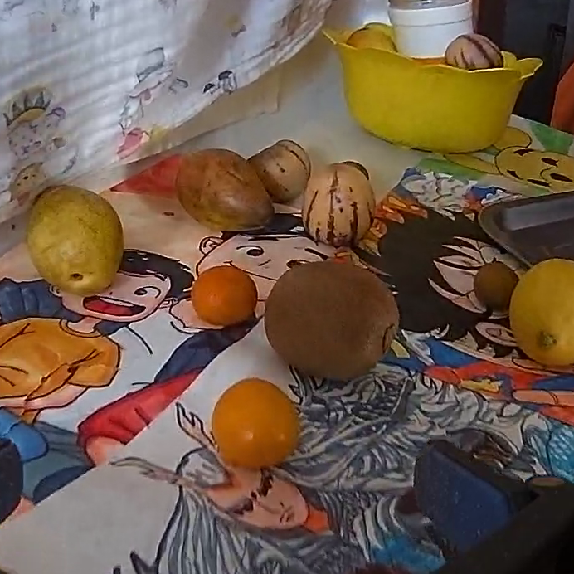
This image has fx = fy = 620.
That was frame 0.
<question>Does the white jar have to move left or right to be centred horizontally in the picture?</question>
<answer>left</answer>
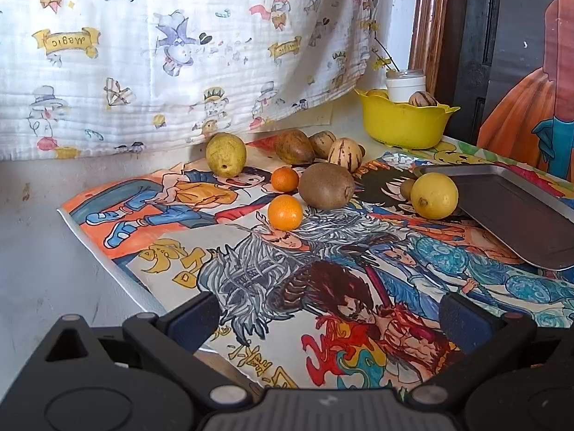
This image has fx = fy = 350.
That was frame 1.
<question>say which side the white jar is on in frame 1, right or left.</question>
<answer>right</answer>
